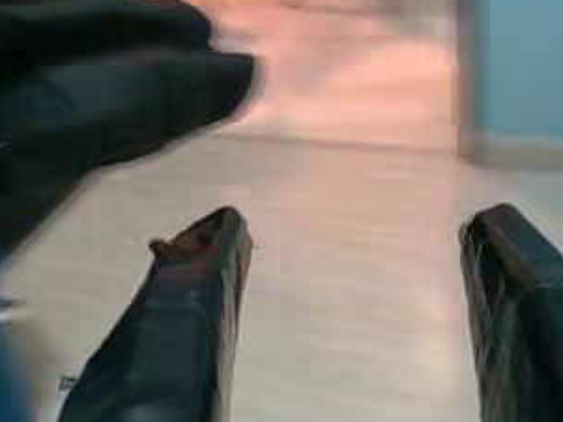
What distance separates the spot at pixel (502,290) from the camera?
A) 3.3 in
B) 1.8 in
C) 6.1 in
A
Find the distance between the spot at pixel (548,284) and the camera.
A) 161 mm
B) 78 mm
B
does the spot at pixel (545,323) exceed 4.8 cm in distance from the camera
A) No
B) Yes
B
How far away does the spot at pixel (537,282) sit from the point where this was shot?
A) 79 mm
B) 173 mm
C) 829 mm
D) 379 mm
A
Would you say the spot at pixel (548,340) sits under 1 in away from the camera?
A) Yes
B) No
B
